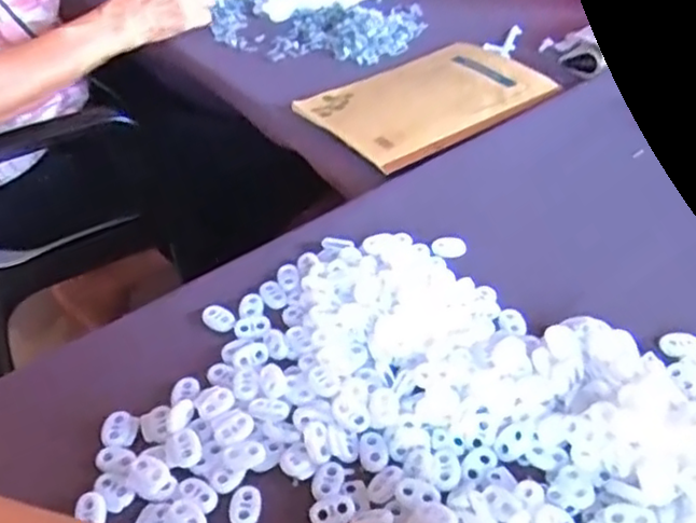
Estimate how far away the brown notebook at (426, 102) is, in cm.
67.6
